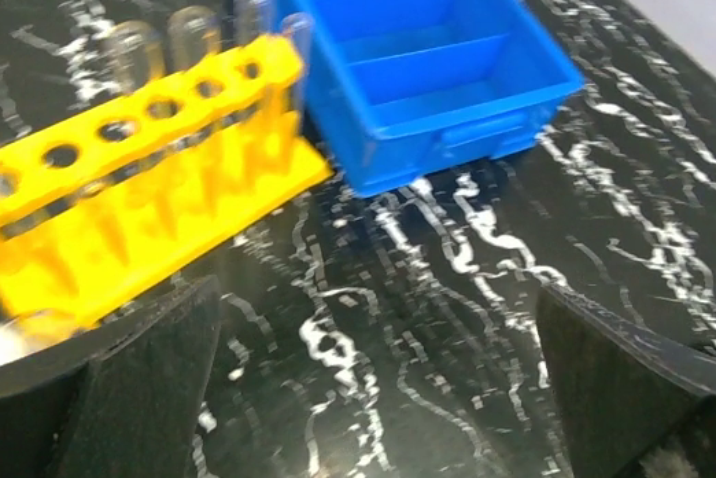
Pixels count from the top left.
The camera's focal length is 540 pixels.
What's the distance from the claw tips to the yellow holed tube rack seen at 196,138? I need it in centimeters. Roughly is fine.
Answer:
Right now, the yellow holed tube rack seen at 196,138 is 24 cm from the gripper tips.
